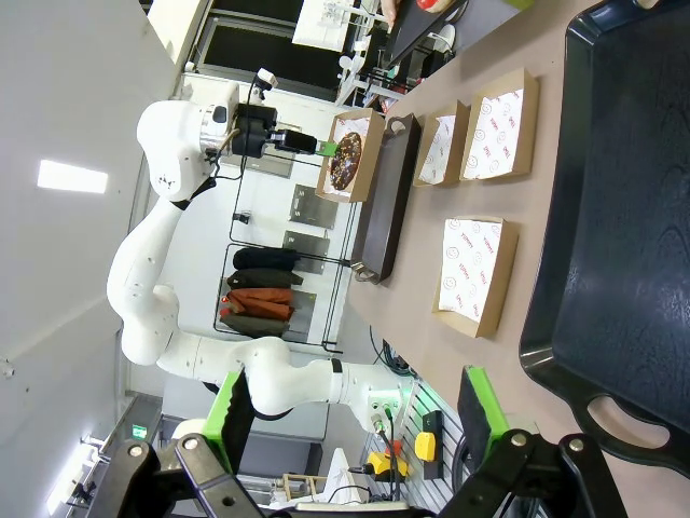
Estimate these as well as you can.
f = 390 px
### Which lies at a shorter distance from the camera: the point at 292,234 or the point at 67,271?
the point at 67,271

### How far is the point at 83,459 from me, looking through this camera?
2.83 meters

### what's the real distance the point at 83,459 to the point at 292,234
3.30 meters

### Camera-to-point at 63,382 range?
2.57 meters

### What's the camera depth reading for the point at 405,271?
0.76 meters

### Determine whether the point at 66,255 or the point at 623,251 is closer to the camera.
the point at 623,251

